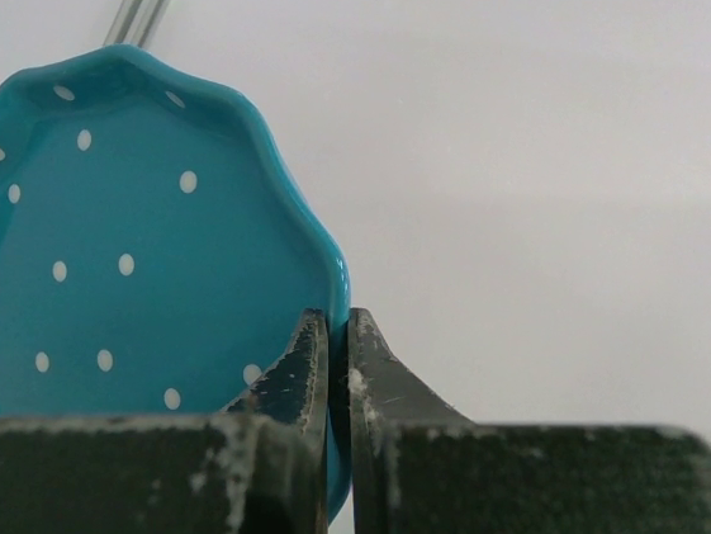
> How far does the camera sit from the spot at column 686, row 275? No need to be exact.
53 cm.
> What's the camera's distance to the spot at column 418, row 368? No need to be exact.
59 cm.
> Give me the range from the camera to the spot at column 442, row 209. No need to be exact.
56 cm.
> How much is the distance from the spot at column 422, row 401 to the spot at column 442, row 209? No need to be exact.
49 cm.
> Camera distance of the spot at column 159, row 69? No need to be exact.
17 cm.
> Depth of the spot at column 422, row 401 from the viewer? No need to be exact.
9 cm.
